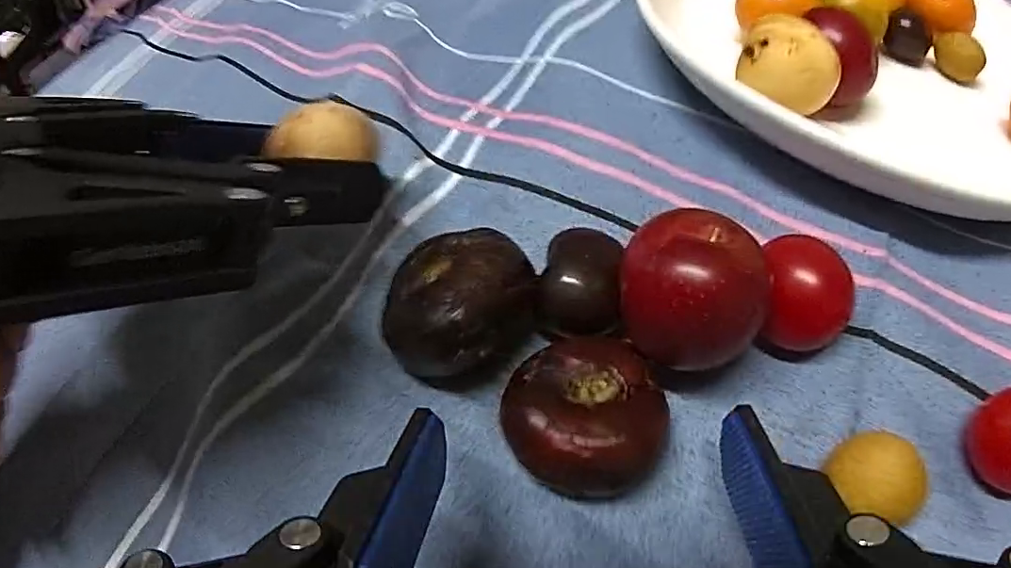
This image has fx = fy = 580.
**Grasp planning: width of the dark purple fruit near (x=586, y=430)? Report lengths in cm. Leave out the unit.**
4

**Compute the norm of the vector from the small yellow fruit near (x=875, y=475) to the red plum near (x=694, y=289). Report lengths in cm. Leave out the unit.**
6

**Please work out how wide the red plum near (x=694, y=289) is. Report lengths in cm. Leave out the unit.**
4

**Which is further into the scene, the white oval plate near (x=925, y=148) or the red tomato near (x=807, y=291)?**
white oval plate

**Please estimate how far the dark purple fruit near (x=586, y=430) lies from the white oval plate near (x=925, y=148). Report lengths in cm. Leave out the unit.**
19

